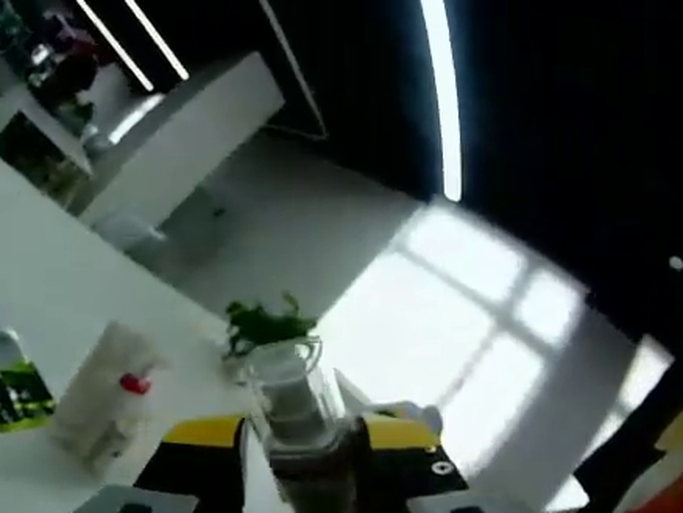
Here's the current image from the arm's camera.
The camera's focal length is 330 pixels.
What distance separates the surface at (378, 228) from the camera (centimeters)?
303.8 centimeters
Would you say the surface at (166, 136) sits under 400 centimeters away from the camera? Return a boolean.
True
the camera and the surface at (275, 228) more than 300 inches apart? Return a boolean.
False
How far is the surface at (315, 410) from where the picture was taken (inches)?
4.0 inches
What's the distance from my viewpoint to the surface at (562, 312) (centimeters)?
225.1 centimeters
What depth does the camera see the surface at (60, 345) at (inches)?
14.9 inches
